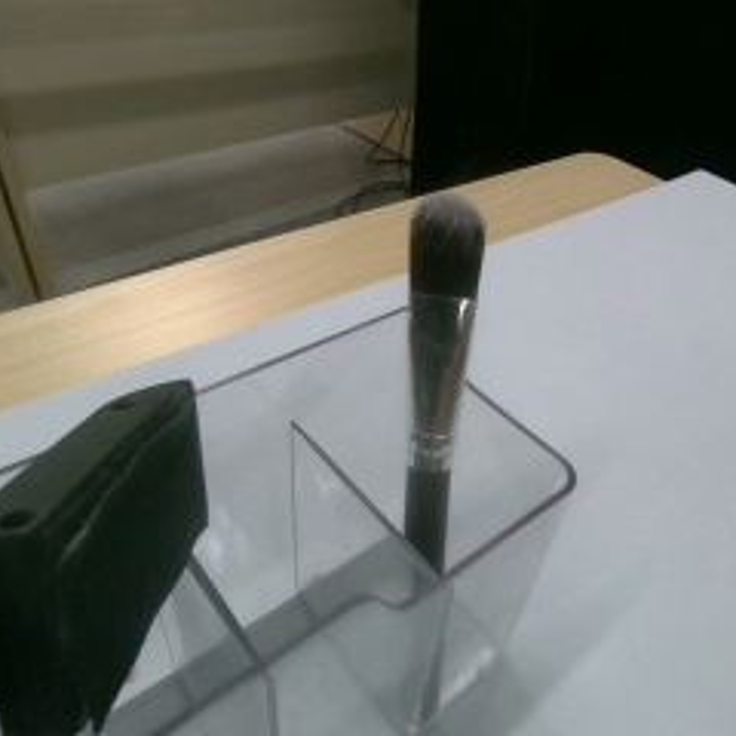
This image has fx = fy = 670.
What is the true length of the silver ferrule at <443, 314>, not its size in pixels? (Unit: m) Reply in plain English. Maybe 0.043 m.
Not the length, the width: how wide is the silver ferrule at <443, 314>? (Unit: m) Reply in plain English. Roughly 0.012 m.
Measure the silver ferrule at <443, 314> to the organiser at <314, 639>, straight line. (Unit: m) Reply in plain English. It's about 0.083 m.
